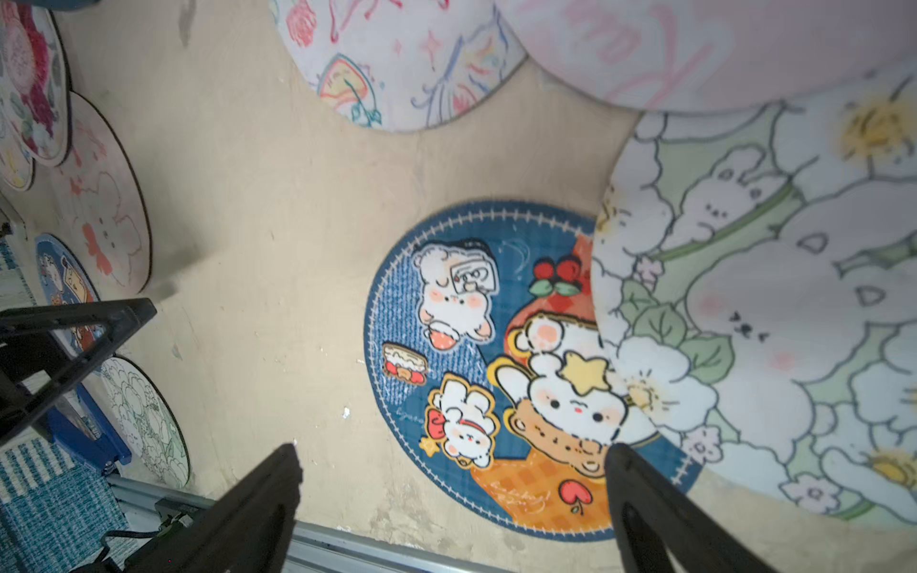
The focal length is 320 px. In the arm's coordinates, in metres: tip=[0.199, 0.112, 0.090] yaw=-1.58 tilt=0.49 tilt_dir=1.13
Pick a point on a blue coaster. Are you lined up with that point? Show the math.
Blue coaster: at (501, 408)
Where the gripper would land: (521, 353)
Gap right in the picture: about -0.010 m
Gap up in the picture: about -0.034 m
Picture right, in the arm's axes = (cos(yaw), sin(yaw)) = (cos(-1.58), sin(-1.58)) = (-0.009, -1.000)
Picture up, in the arm's axes = (-sin(yaw), cos(yaw)) = (1.000, -0.009)
Move = gap right * picture right + gap up * picture up = -0.010 * (-0.009, -1.000) + (-0.034) * (1.000, -0.009) = (-0.034, 0.010) m
New position = tip + move = (0.199, 0.112) + (-0.034, 0.010) = (0.165, 0.122) m
Length of the move = sqrt((-0.034)^2 + 0.010^2) = 0.035 m
Lined up (within 0.02 m)? 0.035 >= 0.02, so no
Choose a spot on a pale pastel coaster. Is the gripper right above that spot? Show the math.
Pale pastel coaster: at (93, 182)
Where the gripper would land: (521, 353)
Gap right in the picture: about -0.423 m
Gap up in the picture: about 0.079 m
Picture right, in the arm's axes = (cos(yaw), sin(yaw)) = (cos(-1.58), sin(-1.58)) = (-0.009, -1.000)
Picture up, in the arm's axes = (-sin(yaw), cos(yaw)) = (1.000, -0.009)
Move = gap right * picture right + gap up * picture up = -0.423 * (-0.009, -1.000) + 0.079 * (1.000, -0.009) = (0.083, 0.422) m
New position = tip + move = (0.199, 0.112) + (0.083, 0.422) = (0.282, 0.534) m
Length of the move = sqrt(0.083^2 + 0.422^2) = 0.430 m
Lined up (within 0.02 m)? 0.430 >= 0.02, so no
